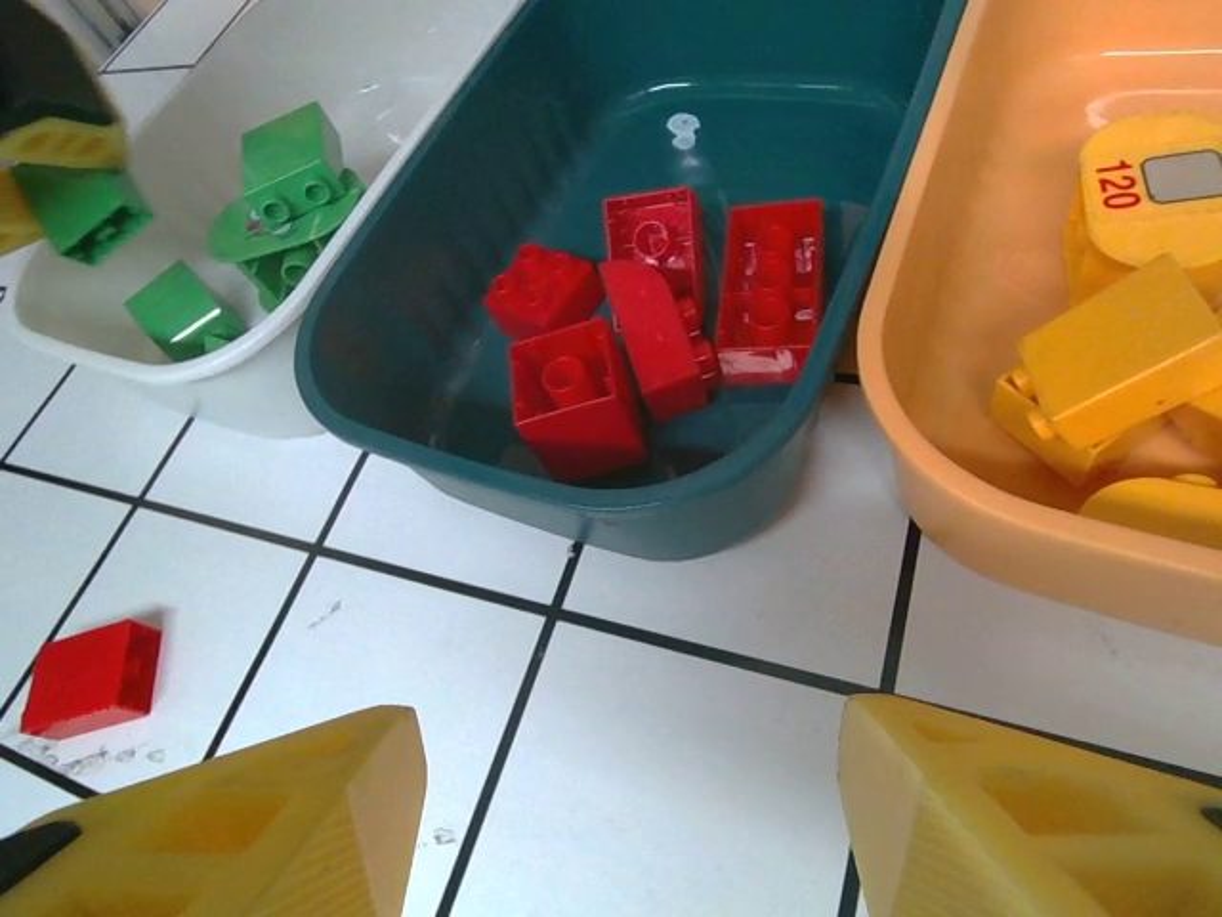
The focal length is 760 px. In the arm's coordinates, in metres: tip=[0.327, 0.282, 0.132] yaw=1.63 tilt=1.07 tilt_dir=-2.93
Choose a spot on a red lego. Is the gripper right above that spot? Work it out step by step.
Red lego: at (96, 677)
Where the gripper would land: (756, 856)
Offset right in the image ≈ -0.216 m
Offset up in the image ≈ 0.062 m
Image right, in the arm's axes = (cos(yaw), sin(yaw)) = (cos(1.63), sin(1.63)) = (-0.059, 0.998)
Image up, in the arm's axes = (-sin(yaw), cos(yaw)) = (-0.998, -0.059)
Move = offset right · image right + offset up · image up = -0.216 · (-0.059, 0.998) + 0.062 · (-0.998, -0.059) = (-0.049, -0.219) m
Target = tip + move = (0.327, 0.282) + (-0.049, -0.219) = (0.278, 0.063) m
Distance to move = √((-0.049)² + (-0.219)²) = 0.224 m
Lined up (within 0.02 m)? 0.224 ≥ 0.02, so no
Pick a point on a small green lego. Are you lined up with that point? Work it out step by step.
Small green lego: at (188, 323)
Where the gripper would land: (756, 856)
Offset right in the image ≈ -0.216 m
Offset up in the image ≈ 0.211 m
Image right, in the arm's axes = (cos(yaw), sin(yaw)) = (cos(1.63), sin(1.63)) = (-0.059, 0.998)
Image up, in the arm's axes = (-sin(yaw), cos(yaw)) = (-0.998, -0.059)
Move = offset right · image right + offset up · image up = -0.216 · (-0.059, 0.998) + 0.211 · (-0.998, -0.059) = (-0.198, -0.228) m
Target = tip + move = (0.327, 0.282) + (-0.198, -0.228) = (0.129, 0.054) m
Distance to move = √((-0.198)² + (-0.228)²) = 0.302 m
Lined up (within 0.02 m)? 0.302 ≥ 0.02, so no
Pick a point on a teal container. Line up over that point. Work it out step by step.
Teal container: at (808, 94)
Where the gripper would land: (756, 856)
Offset right in the image ≈ 0.059 m
Offset up in the image ≈ 0.281 m
Image right, in the arm's axes = (cos(yaw), sin(yaw)) = (cos(1.63), sin(1.63)) = (-0.059, 0.998)
Image up, in the arm's axes = (-sin(yaw), cos(yaw)) = (-0.998, -0.059)
Move = offset right · image right + offset up · image up = 0.059 · (-0.059, 0.998) + 0.281 · (-0.998, -0.059) = (-0.284, 0.042) m
Target = tip + move = (0.327, 0.282) + (-0.284, 0.042) = (0.043, 0.324) m
Distance to move = √((-0.284)² + 0.042²) = 0.287 m
Lined up to begin with (within 0.02 m)? 0.287 ≥ 0.02, so no
